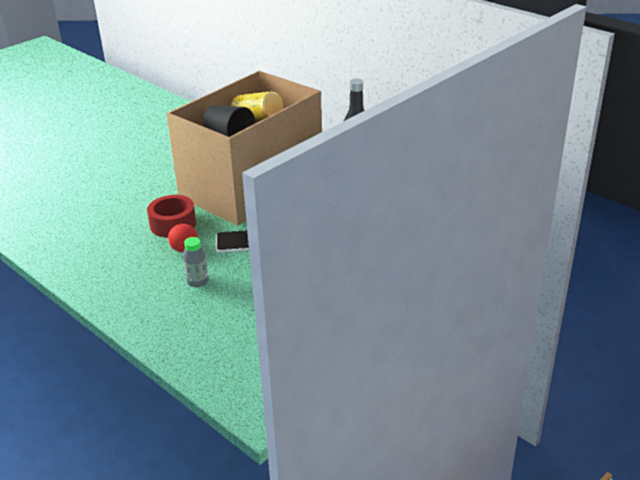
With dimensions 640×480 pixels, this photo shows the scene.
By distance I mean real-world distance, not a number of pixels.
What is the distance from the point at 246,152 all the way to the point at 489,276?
0.592 metres

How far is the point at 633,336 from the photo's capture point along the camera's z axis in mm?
2709

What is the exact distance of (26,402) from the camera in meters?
2.533

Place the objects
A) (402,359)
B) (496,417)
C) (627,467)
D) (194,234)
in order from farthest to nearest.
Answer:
(627,467) > (496,417) > (194,234) > (402,359)

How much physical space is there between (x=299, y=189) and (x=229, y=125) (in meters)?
0.909

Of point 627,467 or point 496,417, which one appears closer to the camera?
point 496,417

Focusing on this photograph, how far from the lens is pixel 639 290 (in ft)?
9.531

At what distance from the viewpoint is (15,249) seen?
1.809 metres

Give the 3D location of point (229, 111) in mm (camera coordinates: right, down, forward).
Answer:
(-200, -284, 1830)

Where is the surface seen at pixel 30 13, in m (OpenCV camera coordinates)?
(-1.337, -1.046, 3.821)

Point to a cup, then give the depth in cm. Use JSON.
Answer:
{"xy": [221, 117], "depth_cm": 183.6}

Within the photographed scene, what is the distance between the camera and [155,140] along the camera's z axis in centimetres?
221.4

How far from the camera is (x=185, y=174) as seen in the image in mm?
1908

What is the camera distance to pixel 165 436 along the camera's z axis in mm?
2406

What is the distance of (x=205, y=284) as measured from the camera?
5.538 feet

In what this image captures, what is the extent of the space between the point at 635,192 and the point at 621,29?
0.653 m

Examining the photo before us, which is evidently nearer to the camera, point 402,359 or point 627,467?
point 402,359

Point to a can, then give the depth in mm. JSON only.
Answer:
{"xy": [260, 104], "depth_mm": 1881}

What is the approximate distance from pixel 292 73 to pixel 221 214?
67.0cm
